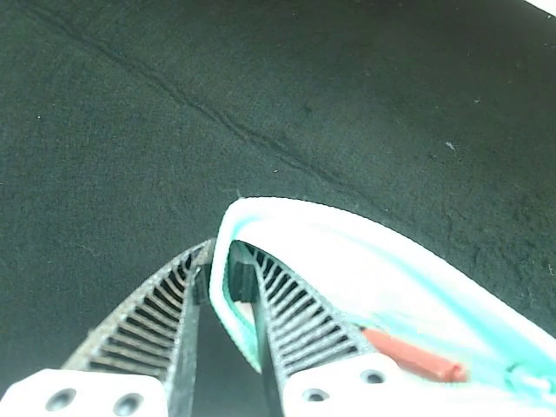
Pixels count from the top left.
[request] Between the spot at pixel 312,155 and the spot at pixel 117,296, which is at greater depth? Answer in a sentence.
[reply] Depth comparison of the spot at pixel 312,155 and the spot at pixel 117,296: the farther is the spot at pixel 312,155.
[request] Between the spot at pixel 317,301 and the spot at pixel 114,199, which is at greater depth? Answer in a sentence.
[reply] Depth comparison of the spot at pixel 317,301 and the spot at pixel 114,199: the farther is the spot at pixel 114,199.
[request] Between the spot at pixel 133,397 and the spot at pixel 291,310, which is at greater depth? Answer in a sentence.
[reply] Depth comparison of the spot at pixel 133,397 and the spot at pixel 291,310: the farther is the spot at pixel 291,310.
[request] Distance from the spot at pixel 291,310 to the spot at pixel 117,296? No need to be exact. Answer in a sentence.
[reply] distance from the spot at pixel 117,296 to the spot at pixel 291,310 is roughly 12cm
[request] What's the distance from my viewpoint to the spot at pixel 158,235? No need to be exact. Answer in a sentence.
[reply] The depth at the spot at pixel 158,235 is 20cm.
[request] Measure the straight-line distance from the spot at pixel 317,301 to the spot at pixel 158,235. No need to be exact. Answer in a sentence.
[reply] A string stretched from the spot at pixel 317,301 to the spot at pixel 158,235 would measure 12cm.
